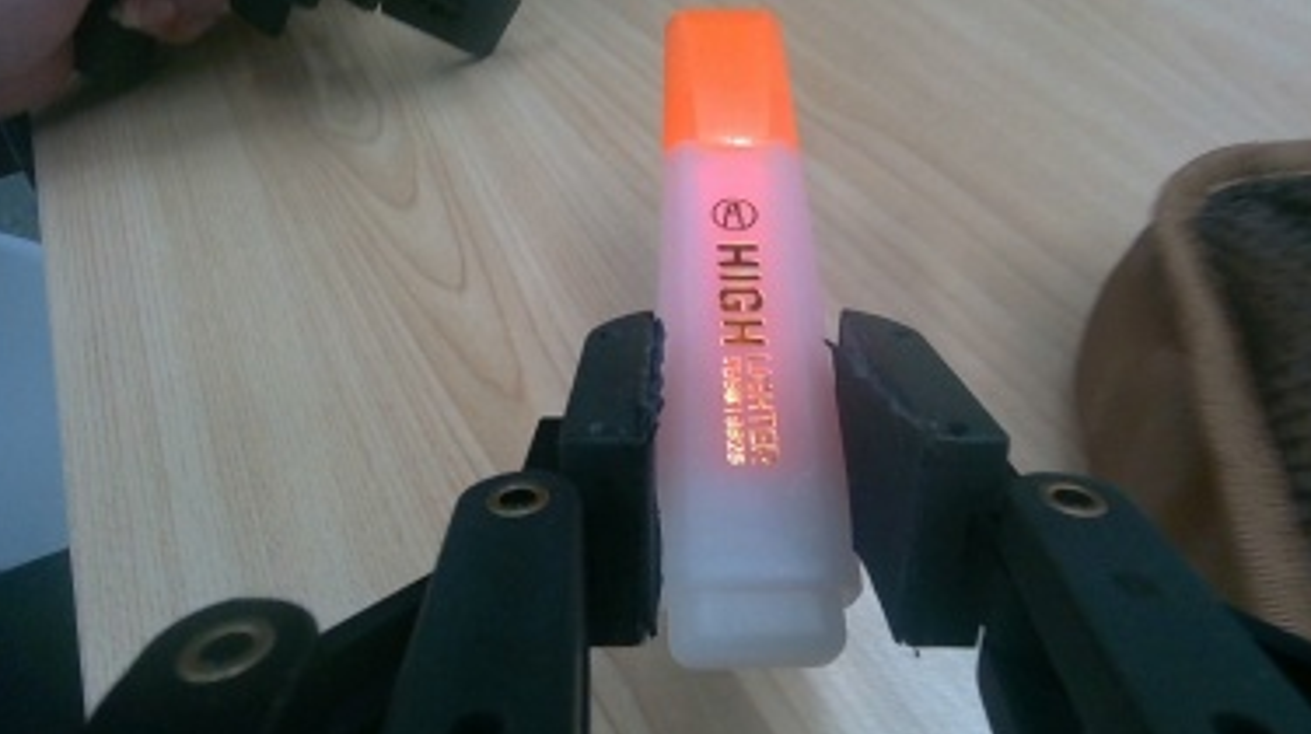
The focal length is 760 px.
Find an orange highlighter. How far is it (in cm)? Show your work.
Position in the image: (749, 459)
Edge pixels: (664, 345), (821, 332)
Apparent size = sqrt((821 - 664)^2 + (345 - 332)^2) = 158 px
Actual size ≈ 1.9 cm
Depth = focal length * actual size / apparent size = 760 * 1.9 / 158 = 9.1 cm
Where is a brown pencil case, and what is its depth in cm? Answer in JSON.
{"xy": [1253, 344], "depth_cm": 12.2}
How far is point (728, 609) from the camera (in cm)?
7.8
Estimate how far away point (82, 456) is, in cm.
18.0
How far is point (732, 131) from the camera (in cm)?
11.6
